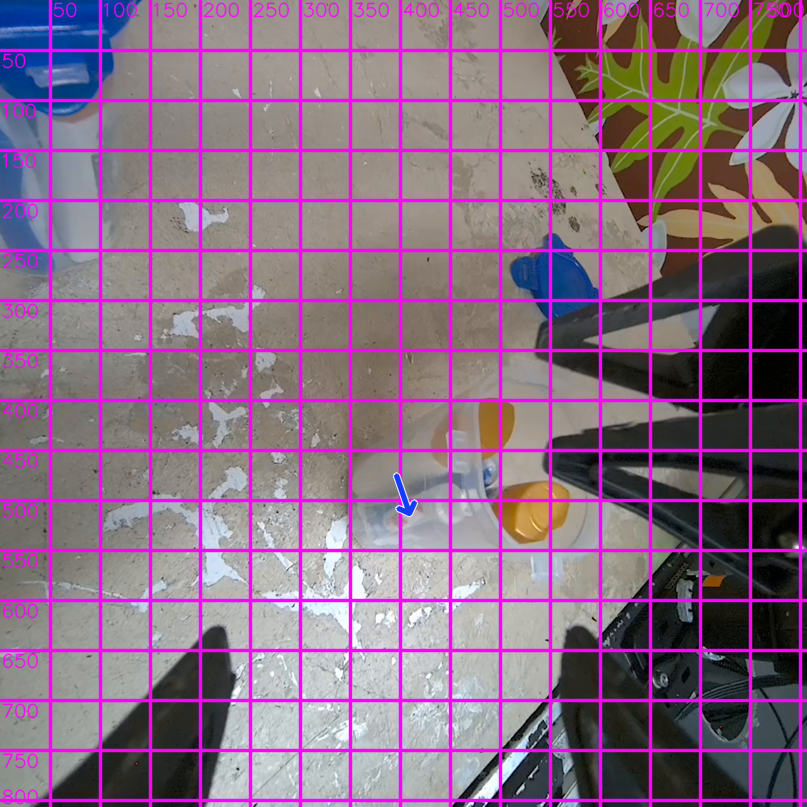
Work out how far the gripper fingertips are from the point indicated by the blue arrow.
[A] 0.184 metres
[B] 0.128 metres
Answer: B
